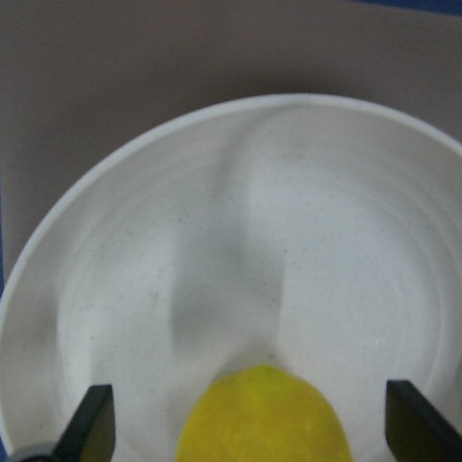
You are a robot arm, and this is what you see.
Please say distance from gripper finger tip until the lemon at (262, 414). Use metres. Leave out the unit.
0.022

